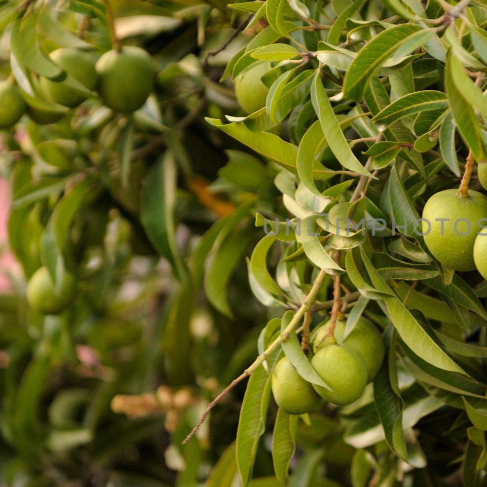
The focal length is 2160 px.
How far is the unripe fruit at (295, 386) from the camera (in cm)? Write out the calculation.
Endpoints: (275, 363), (316, 407)
Actual size ≈ 5.1 cm
Size in pixels = √((316 − 275)² + (407 − 363)²) = 60 px
Depth = focal length × actual size / size in pixels = 2160 × 5.1 / 60 = 183.6 cm
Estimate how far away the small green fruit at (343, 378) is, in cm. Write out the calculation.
Endpoints: (338, 345), (338, 405)
Actual size ≈ 5.1 cm
Size in pixels = 405 − 345 = 60 px
Depth = focal length × actual size / size in pixels = 2160 × 5.1 / 60 = 183.6 cm
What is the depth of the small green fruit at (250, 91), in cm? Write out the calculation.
Endpoints: (256, 66), (251, 113)
Actual size ≈ 4.3 cm
Size in pixels = √((256 − 251)² + (113 − 66)²) = 47 px
Depth = focal length × actual size / size in pixels = 2160 × 4.3 / 47 = 197.6 cm
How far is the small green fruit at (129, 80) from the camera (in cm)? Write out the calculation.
Endpoints: (126, 45), (125, 113)
Actual size ≈ 6.8 cm
Size in pixels = √((126 − 125)² + (113 − 45)²) = 68 px
Depth = focal length × actual size / size in pixels = 2160 × 6.8 / 68 = 216.0 cm
